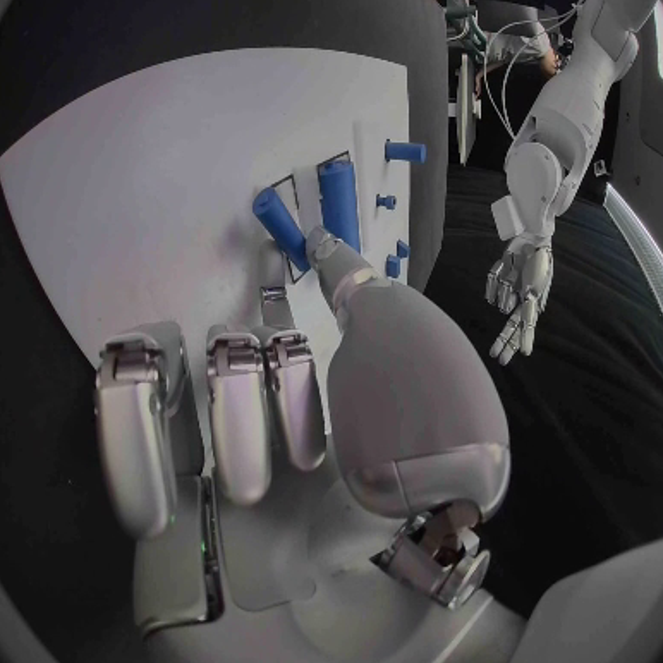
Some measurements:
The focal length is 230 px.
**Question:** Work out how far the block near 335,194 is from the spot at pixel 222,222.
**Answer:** 7.3 centimeters

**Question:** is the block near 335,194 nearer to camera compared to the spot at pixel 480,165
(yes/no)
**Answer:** Yes

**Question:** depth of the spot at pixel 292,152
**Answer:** 13.0 centimeters

